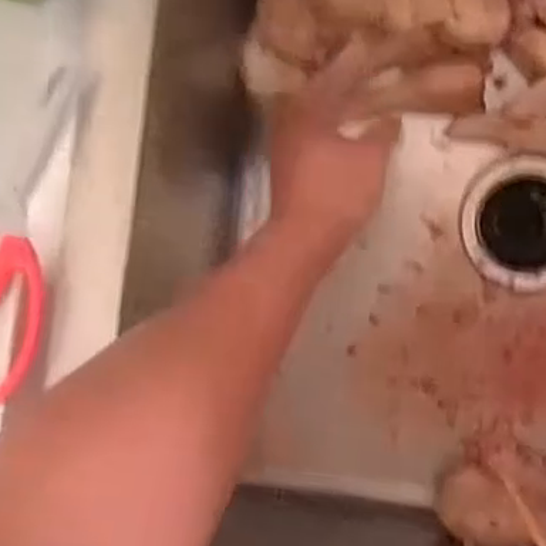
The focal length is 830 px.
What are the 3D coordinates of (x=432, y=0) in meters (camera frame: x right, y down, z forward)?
(0.121, -0.207, 0.613)

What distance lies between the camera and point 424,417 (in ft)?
2.425

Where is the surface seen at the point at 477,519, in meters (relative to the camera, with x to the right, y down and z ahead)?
(0.157, 0.188, 0.647)

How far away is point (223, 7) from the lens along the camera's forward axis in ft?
2.133

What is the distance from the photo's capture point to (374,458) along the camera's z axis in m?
0.756

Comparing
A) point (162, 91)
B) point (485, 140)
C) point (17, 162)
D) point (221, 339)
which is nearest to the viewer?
point (221, 339)

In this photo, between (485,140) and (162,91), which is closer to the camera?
(162,91)

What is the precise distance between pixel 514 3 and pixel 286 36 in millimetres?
180

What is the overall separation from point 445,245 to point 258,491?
277 millimetres

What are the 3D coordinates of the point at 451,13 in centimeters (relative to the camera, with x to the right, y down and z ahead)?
(13.7, -19.9, 61.8)

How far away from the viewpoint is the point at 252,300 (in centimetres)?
41.0

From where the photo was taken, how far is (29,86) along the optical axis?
0.439 meters

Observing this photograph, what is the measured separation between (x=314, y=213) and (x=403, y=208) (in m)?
0.282

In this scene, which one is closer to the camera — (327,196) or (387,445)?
(327,196)

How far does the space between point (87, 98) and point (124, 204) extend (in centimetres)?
6.1

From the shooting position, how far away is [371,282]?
72.0cm

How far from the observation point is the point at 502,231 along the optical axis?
2.574ft

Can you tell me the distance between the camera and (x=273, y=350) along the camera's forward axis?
0.427m

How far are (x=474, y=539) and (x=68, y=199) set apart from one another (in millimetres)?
404

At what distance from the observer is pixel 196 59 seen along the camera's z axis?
24.93 inches

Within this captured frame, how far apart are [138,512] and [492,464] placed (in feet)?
1.406

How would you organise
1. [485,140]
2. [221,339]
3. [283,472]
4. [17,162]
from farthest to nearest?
[283,472]
[485,140]
[17,162]
[221,339]
